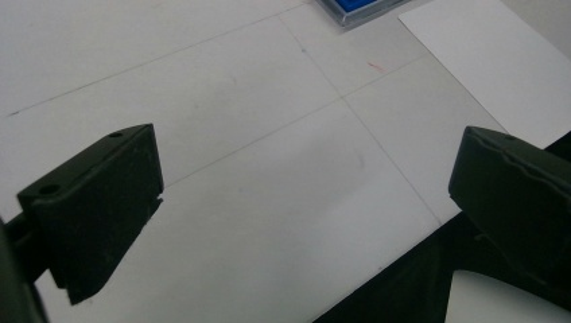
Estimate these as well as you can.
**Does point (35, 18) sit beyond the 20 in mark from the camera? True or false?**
False

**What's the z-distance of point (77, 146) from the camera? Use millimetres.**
178

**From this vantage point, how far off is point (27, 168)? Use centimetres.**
17.0

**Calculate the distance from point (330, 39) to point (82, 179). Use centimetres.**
21.4

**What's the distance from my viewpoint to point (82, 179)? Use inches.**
2.3

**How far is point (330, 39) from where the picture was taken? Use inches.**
9.1

